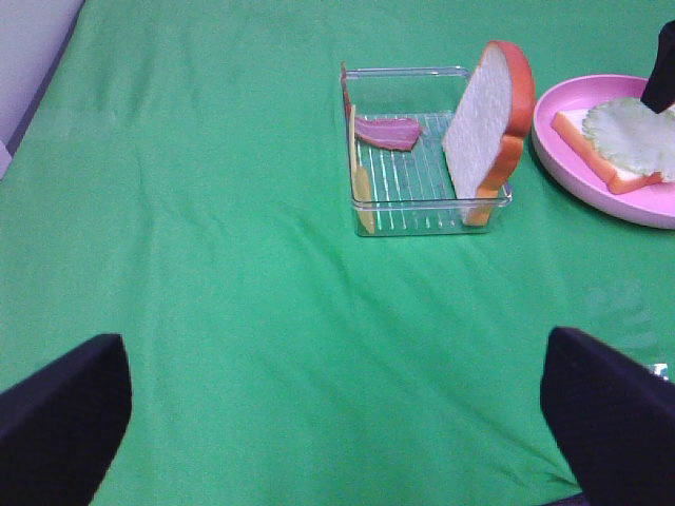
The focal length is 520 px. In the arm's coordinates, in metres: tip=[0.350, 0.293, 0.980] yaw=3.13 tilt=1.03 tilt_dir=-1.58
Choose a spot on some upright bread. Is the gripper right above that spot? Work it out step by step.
Upright bread: at (486, 116)
Where the gripper would land: below the picture
Gap right in the picture ≈ 0.129 m
Gap up in the picture ≈ 0.287 m
Picture right, in the arm's axes = (cos(yaw), sin(yaw)) = (cos(3.13), sin(3.13)) = (-1.000, 0.012)
Picture up, in the arm's axes = (-sin(yaw), cos(yaw)) = (-0.012, -1.000)
Move = gap right × picture right + gap up × picture up = 0.129 × (-1.000, 0.012) + 0.287 × (-0.012, -1.000) = (-0.132, -0.285) m
Goal = tip + move = (0.350, 0.293) + (-0.132, -0.285) = (0.218, 0.008) m
Distance to move = √((-0.132)² + (-0.285)²) = 0.314 m
Lined up (within 0.02 m)? 0.314 ≥ 0.02, so no
